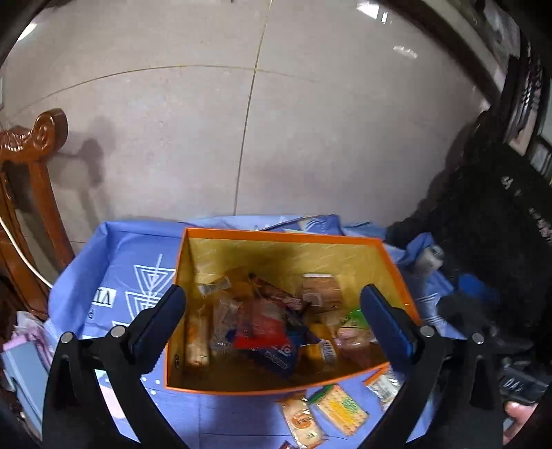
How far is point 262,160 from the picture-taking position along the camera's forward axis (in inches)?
14.32

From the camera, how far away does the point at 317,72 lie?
0.261 m

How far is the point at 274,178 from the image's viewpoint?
39.3cm

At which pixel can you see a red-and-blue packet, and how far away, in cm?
[276,341], 22.3 cm

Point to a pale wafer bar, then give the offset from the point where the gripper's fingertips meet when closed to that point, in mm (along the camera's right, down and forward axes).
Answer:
(196,341), offset (-102, 118, 112)

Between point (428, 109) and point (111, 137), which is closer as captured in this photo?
point (111, 137)

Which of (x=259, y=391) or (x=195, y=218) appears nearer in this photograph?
(x=259, y=391)

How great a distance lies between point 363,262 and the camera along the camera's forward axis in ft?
1.289

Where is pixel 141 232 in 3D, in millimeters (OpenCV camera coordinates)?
(-258, 9, 362)

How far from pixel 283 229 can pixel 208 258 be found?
0.163 m

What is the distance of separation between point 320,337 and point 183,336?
191 mm

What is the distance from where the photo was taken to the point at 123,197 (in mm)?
358

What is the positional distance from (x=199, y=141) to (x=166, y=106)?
0.084 metres

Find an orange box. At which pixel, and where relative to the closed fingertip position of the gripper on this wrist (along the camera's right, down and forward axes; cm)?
[389,263], offset (20.2, 2.6, 19.5)

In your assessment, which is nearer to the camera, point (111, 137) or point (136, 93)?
point (136, 93)

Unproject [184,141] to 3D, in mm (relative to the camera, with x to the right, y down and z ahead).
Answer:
(-148, -143, 312)

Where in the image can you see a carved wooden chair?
(31, 172)

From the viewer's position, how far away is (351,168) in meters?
0.399

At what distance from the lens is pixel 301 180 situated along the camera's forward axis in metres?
0.406

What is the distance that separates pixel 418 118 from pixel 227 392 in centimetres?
54.4

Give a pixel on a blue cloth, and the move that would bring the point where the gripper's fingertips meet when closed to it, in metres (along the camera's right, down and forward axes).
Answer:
(114, 263), offset (-0.312, 0.035, 0.198)

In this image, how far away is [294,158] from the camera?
369mm
